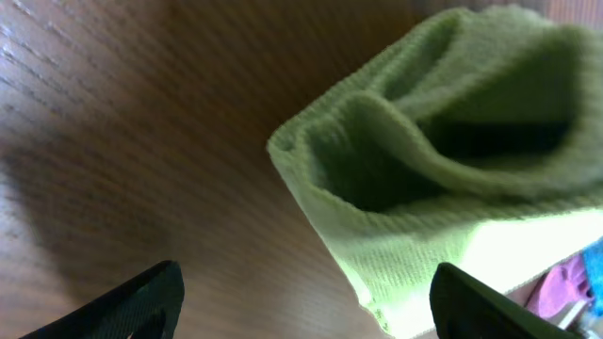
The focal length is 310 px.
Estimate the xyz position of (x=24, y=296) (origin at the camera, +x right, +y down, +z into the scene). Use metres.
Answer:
(-0.078, 0.035, 0.085)

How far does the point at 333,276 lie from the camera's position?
16.3 centimetres

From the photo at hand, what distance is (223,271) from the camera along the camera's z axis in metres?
0.120

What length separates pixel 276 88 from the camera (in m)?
0.098

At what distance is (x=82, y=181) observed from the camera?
0.080 m

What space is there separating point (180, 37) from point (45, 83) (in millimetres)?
32

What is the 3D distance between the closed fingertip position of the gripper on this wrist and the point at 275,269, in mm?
44

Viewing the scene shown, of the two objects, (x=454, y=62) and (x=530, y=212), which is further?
(x=454, y=62)

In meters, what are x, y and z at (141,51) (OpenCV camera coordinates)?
(-0.040, -0.029, 0.075)

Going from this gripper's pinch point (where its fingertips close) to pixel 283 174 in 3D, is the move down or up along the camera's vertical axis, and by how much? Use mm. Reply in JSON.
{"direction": "up", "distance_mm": 32}

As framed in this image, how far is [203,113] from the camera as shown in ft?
0.293

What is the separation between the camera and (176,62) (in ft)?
0.261

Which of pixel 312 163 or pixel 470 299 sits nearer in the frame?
pixel 470 299

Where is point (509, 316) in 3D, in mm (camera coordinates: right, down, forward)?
(41, 29, 60)

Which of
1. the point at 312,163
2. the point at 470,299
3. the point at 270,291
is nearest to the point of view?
the point at 470,299

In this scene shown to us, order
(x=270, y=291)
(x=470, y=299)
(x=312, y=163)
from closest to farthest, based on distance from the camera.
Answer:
1. (x=470, y=299)
2. (x=312, y=163)
3. (x=270, y=291)

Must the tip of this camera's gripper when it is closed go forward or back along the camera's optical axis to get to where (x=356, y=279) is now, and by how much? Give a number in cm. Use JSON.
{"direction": "forward", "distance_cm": 3.2}

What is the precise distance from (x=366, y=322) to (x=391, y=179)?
153 millimetres

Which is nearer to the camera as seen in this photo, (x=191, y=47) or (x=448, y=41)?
(x=191, y=47)

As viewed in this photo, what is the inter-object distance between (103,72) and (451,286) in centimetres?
10.3

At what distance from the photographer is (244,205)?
112mm

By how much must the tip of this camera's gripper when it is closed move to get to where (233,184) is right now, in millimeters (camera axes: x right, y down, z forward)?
(-23, -29, 10)

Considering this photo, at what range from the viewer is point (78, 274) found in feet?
0.296

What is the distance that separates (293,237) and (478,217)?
0.248ft

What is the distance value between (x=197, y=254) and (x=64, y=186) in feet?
0.156

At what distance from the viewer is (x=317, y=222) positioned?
0.097 meters

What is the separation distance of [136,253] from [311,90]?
78 mm
